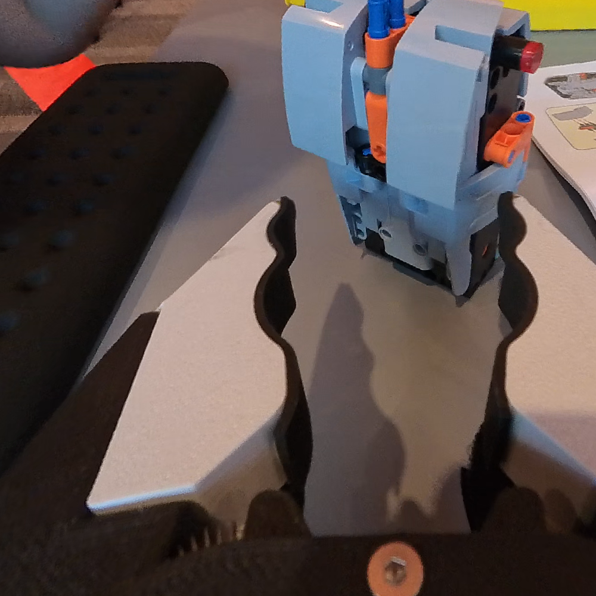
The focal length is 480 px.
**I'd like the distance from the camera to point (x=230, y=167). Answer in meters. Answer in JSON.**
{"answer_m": 0.285}

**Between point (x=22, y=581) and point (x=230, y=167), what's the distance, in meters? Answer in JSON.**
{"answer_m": 0.244}

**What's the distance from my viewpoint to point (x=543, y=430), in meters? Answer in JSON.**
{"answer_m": 0.065}

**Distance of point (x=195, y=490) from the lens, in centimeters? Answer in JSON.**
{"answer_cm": 7.0}

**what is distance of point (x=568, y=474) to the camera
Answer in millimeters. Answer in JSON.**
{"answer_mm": 61}

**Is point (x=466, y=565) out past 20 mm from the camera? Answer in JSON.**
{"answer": true}

